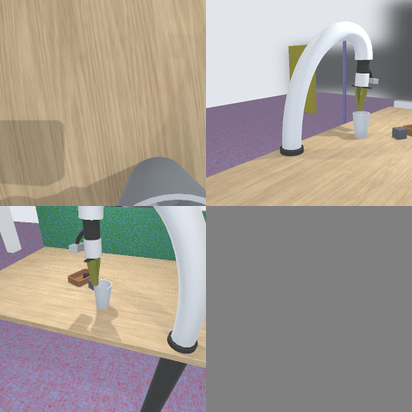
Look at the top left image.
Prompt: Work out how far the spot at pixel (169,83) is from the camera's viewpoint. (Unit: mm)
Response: 219 mm

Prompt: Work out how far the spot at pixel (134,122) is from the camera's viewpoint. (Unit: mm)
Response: 224 mm

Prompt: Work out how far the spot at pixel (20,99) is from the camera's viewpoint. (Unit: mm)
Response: 235 mm

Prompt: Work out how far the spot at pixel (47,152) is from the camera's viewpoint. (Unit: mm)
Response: 235 mm

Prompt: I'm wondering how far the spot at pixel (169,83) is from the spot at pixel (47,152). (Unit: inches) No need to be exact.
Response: 5 in

